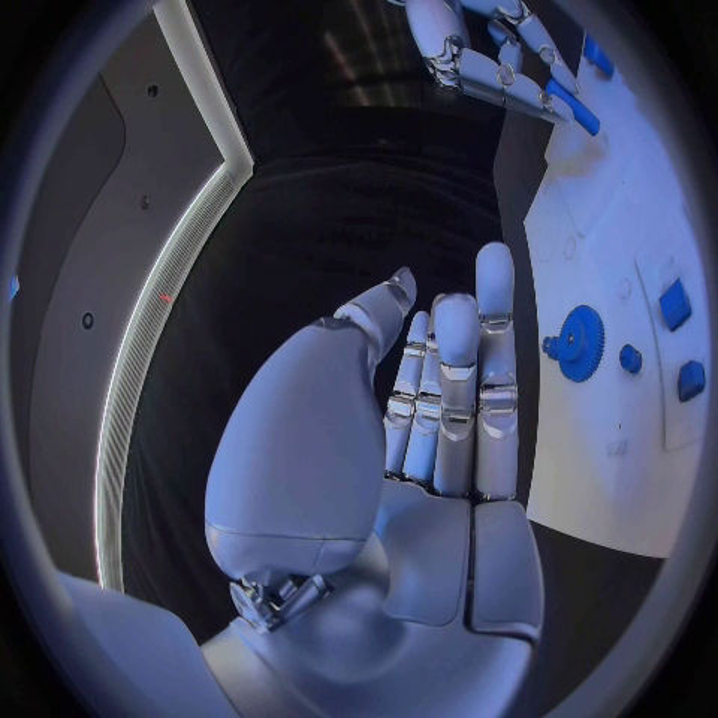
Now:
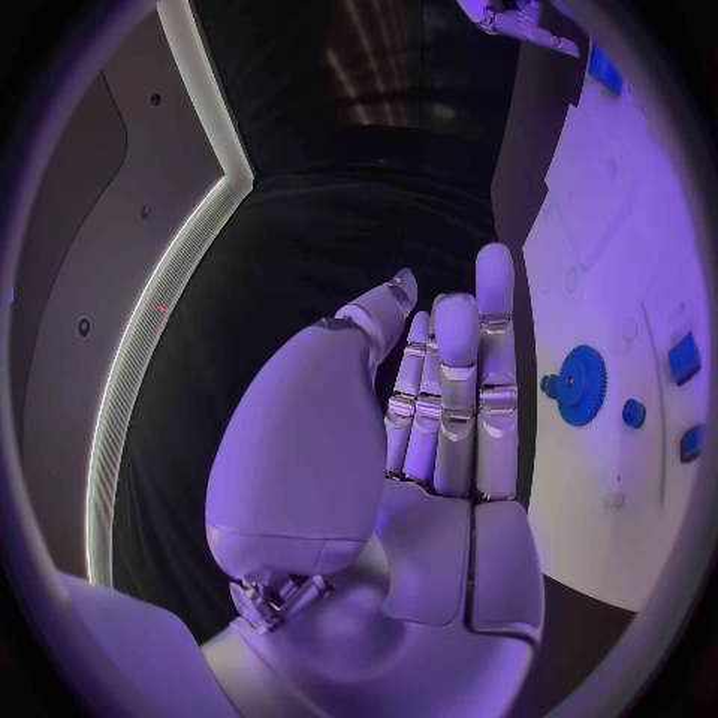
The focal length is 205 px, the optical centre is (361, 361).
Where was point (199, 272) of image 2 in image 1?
[202, 260]
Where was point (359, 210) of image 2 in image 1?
[361, 191]
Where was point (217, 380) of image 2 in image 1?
[224, 363]
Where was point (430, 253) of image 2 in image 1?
[432, 232]
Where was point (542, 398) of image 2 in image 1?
[544, 359]
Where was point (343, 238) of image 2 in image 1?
[346, 219]
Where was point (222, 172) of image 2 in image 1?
[221, 159]
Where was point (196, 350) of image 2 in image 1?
[201, 336]
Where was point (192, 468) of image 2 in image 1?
[200, 453]
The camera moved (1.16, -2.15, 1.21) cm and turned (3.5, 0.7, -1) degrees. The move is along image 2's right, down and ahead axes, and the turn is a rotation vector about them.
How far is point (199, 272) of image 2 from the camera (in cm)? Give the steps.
In image 1: (202, 260)
Lens distortion: too large to triangulate
Depth by eye ≈ 100.8 cm
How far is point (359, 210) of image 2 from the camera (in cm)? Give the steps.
In image 1: (361, 191)
Lens distortion: too large to triangulate
Depth by eye ≈ 90.1 cm
